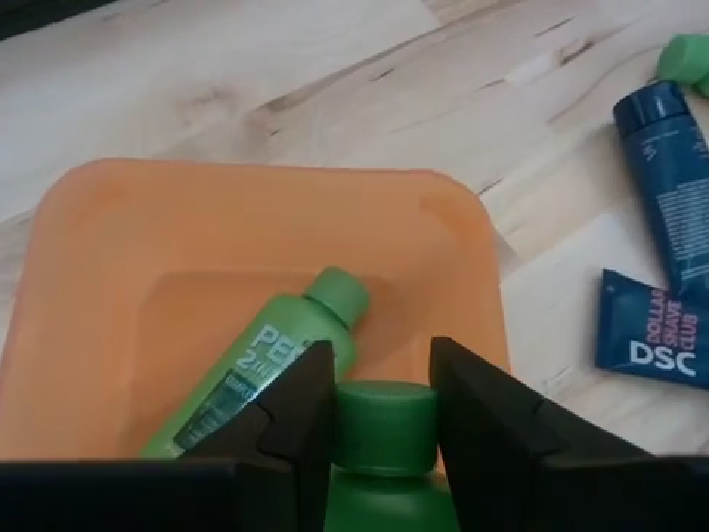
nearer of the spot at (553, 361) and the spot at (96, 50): the spot at (553, 361)
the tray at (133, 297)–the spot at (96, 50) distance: 13.2 cm
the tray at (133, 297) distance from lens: 18.7 cm
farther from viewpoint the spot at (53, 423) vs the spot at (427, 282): the spot at (427, 282)
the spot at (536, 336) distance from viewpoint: 20.2 cm
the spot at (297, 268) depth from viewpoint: 20.1 cm
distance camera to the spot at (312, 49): 24.7 cm
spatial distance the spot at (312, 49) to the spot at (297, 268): 12.2 cm
